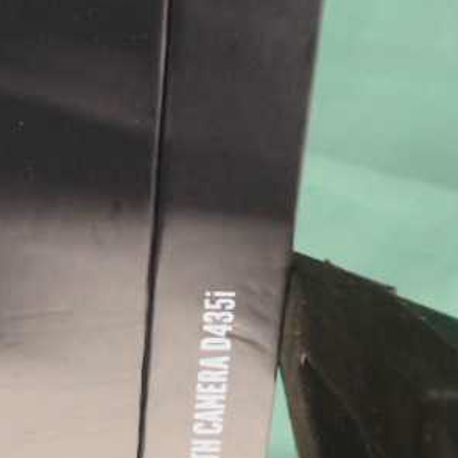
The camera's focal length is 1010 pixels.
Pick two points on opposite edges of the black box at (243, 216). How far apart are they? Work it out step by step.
Actual span ≈ 2.0 cm
Endpoints: (158, 212), (294, 219)
Span in pixels = √((294 - 158)² + (219 - 212)²) = 136 px
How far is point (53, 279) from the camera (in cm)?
15.4
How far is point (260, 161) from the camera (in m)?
0.147
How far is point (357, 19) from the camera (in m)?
0.453
